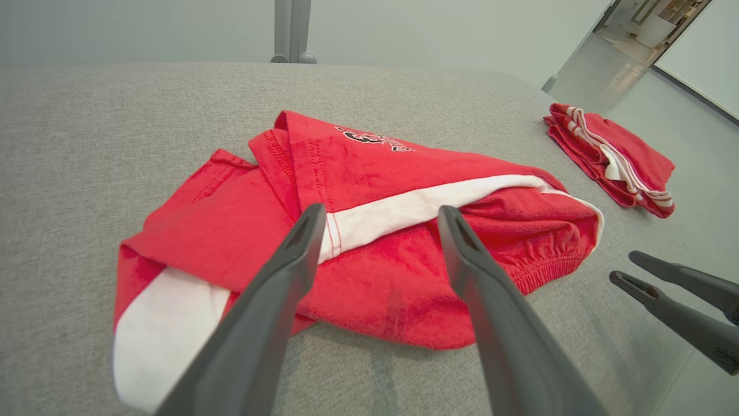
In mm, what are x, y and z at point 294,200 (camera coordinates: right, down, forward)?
(-46, 1, 173)

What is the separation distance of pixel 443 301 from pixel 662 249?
33.1 cm

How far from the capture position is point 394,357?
159mm

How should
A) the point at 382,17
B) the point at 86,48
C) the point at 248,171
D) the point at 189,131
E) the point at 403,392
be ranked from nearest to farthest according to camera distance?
the point at 403,392, the point at 248,171, the point at 189,131, the point at 86,48, the point at 382,17

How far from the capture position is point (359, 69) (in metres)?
0.390

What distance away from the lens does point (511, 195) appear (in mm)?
195

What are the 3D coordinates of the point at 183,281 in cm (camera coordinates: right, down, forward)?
(-8.6, 3.8, 12.8)

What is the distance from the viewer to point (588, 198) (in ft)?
1.041

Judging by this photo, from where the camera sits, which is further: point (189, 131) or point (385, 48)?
point (385, 48)

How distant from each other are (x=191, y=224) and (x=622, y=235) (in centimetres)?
39.8

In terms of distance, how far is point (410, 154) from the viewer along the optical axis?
201 millimetres

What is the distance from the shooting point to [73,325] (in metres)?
0.127

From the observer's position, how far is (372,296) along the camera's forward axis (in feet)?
0.480

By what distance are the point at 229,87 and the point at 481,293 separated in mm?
297

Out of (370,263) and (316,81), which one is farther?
(316,81)

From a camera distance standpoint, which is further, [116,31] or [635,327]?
[116,31]

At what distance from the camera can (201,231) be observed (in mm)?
140

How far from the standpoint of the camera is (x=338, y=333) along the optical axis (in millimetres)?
158

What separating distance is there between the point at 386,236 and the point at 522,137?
281 millimetres

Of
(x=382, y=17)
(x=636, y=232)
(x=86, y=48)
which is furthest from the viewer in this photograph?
(x=382, y=17)

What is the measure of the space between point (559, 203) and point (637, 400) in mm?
159

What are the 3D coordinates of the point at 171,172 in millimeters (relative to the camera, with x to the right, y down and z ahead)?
(-138, -18, 193)

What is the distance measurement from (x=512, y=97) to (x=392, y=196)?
39.4cm
